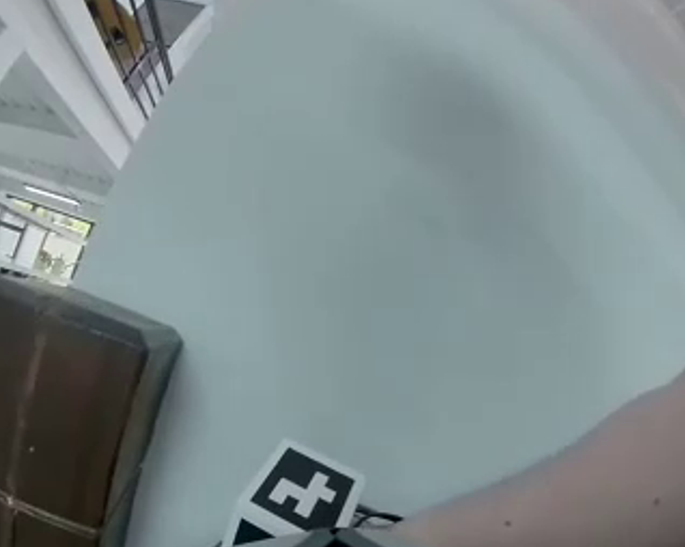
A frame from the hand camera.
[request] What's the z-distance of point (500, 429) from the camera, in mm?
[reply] Its depth is about 416 millimeters.
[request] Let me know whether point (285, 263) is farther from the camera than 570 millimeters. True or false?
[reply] false
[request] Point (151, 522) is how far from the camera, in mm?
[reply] Around 269 millimeters.
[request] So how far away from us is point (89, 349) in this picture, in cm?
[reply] About 18.1 centimeters.
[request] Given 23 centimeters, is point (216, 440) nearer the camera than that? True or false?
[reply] false
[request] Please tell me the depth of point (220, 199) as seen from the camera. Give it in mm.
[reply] Looks like 365 millimeters.
